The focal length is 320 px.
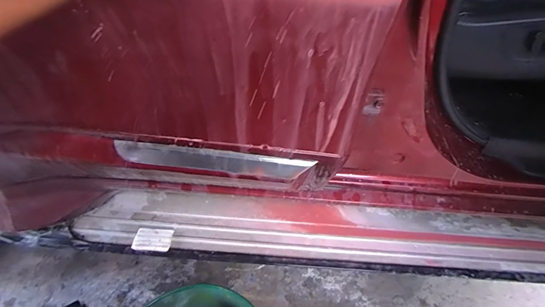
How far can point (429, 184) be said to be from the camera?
2.042ft

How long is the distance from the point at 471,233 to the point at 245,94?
65.5cm

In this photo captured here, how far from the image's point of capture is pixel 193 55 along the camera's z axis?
38.4cm

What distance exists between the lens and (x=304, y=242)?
0.703 meters

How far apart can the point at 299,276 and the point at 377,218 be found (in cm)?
37.6

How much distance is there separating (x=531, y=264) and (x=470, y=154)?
0.309 m

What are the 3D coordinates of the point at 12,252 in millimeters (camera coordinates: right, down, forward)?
(-819, 313, 1007)

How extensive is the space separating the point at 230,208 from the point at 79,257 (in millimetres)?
619

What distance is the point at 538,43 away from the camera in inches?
22.90

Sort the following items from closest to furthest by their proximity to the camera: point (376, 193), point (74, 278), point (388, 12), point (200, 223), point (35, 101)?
1. point (388, 12)
2. point (35, 101)
3. point (376, 193)
4. point (200, 223)
5. point (74, 278)

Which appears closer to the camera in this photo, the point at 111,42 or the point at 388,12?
the point at 388,12

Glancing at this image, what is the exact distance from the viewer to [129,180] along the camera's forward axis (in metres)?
0.598

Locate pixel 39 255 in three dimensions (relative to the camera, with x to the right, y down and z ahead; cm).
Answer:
(-73.9, 32.2, 101.1)

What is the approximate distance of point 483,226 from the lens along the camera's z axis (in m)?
0.766

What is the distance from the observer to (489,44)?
57.7 centimetres

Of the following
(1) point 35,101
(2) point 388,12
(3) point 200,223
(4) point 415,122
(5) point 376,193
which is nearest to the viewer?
(2) point 388,12

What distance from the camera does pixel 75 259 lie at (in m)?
1.015

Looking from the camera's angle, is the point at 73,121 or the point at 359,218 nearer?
the point at 73,121

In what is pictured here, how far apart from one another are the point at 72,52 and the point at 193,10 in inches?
6.41

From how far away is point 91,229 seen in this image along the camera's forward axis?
0.698 meters

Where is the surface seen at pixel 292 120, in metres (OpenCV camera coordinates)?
(0.028, -0.046, 0.444)

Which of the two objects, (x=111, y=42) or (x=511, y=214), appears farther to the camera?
(x=511, y=214)

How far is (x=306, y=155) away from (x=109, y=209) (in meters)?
0.514
